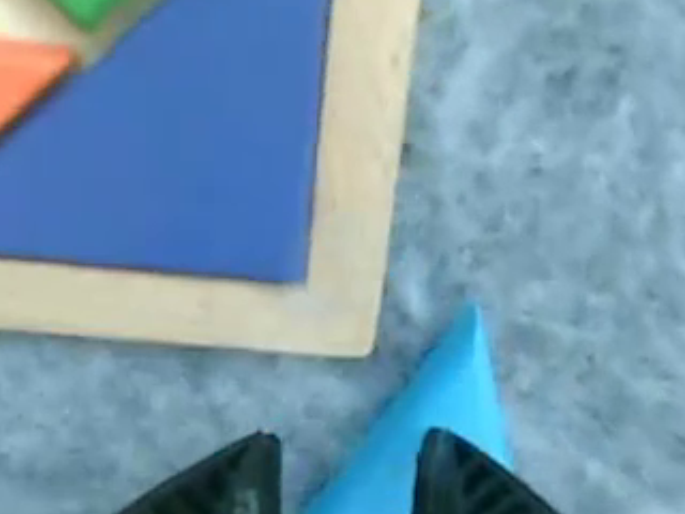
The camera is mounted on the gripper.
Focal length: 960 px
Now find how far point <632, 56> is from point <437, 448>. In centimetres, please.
Around 5.1 centimetres.

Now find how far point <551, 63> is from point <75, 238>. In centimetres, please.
Around 5.9 centimetres.

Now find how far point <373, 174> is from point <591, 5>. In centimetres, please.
Around 3.1 centimetres.

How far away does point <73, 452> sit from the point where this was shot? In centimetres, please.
That's 13.5 centimetres.

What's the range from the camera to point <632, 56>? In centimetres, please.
It's 11.2 centimetres away.

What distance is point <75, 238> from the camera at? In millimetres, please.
113 millimetres, roughly.

